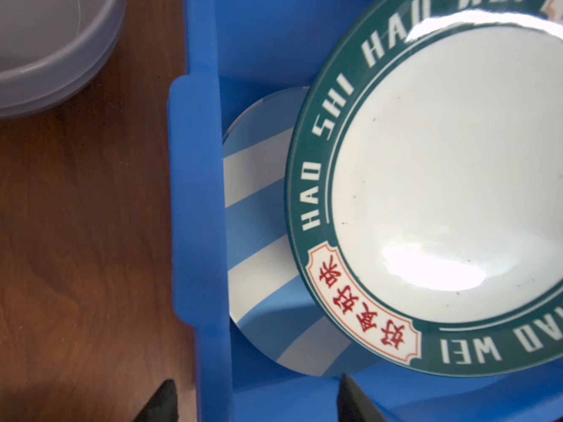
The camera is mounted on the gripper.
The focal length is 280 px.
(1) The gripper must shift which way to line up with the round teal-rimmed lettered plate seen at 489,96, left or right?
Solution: right
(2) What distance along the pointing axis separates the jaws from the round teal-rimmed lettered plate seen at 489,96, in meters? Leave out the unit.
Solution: 0.093
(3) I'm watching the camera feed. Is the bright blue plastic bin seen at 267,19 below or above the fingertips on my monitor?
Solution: above
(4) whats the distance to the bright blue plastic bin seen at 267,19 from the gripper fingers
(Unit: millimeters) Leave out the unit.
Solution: 182
